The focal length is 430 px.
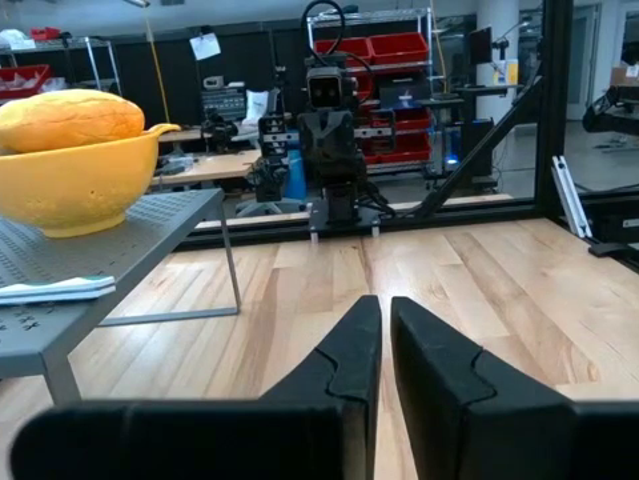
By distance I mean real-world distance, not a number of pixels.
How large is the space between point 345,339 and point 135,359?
44.8 centimetres

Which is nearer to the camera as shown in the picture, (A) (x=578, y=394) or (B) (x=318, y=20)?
(A) (x=578, y=394)

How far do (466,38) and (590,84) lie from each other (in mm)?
1725

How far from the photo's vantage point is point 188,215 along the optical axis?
0.39 meters

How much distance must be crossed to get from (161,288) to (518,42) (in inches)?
164.83

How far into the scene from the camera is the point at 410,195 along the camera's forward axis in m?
4.12

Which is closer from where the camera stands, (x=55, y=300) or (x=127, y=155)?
(x=55, y=300)

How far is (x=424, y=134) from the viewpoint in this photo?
456.6 centimetres

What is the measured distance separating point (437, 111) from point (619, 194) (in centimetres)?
382.8

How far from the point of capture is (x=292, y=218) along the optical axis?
85.8 cm

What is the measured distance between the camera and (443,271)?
1.910 feet

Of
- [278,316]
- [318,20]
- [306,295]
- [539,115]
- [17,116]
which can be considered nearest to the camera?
[17,116]

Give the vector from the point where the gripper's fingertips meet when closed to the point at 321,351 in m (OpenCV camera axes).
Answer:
(-0.017, -0.001, -0.034)

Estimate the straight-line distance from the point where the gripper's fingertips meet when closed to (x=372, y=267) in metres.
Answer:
0.52

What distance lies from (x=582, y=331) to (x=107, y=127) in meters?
0.48

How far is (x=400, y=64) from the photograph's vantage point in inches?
172.47

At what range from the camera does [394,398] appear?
35.7 centimetres

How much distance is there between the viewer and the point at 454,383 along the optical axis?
0.205 feet

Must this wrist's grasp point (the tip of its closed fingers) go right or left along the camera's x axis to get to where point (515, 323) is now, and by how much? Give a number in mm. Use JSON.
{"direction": "right", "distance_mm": 190}

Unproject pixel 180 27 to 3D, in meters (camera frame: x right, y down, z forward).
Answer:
(-1.511, -2.315, 4.791)

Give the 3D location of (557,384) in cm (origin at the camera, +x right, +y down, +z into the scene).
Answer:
(19.9, 12.1, 34.5)

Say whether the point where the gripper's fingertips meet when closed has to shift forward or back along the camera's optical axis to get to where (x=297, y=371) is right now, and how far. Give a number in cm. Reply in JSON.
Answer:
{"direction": "back", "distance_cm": 4.1}

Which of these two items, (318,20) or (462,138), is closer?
(462,138)

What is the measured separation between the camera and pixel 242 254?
0.74 metres

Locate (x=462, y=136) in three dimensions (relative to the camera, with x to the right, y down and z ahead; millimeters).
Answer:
(1326, -956, 3918)

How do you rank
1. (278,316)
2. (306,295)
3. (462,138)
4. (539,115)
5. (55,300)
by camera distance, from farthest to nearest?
(462,138), (539,115), (306,295), (278,316), (55,300)

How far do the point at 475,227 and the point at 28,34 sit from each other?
5.60 meters
